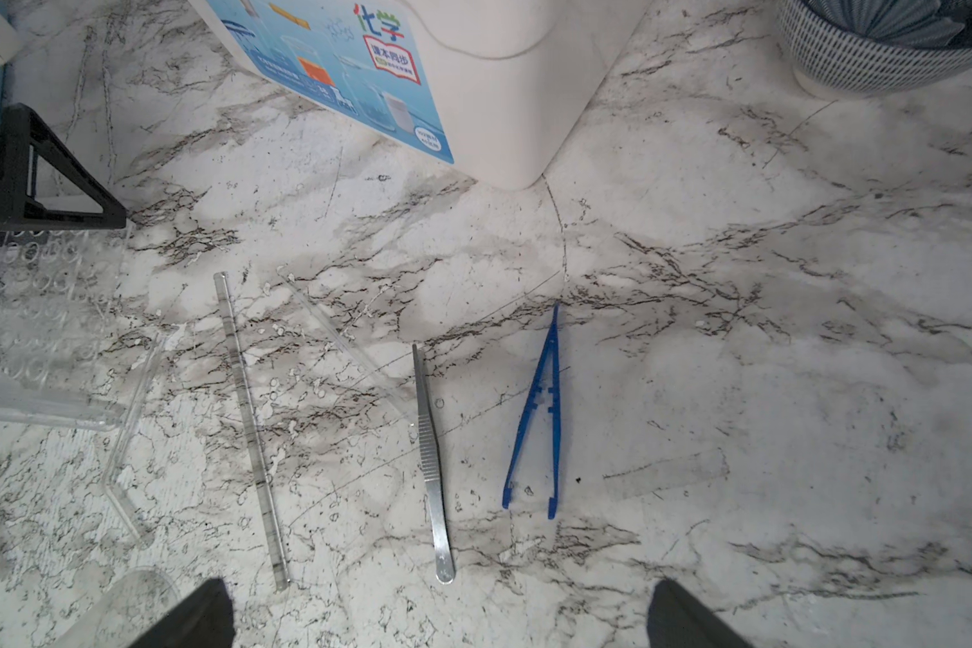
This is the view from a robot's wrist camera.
From the camera's point of view, which way should the gripper move to get away from the dark blue forceps, left or right? Left
In a list sorted by decreasing x-coordinate, would an object exactly at the image centre come after or before the rack at [36, 304]? Before
Which half of the photo should I crop off to remove the part of the rack at [36, 304], left or right? Left
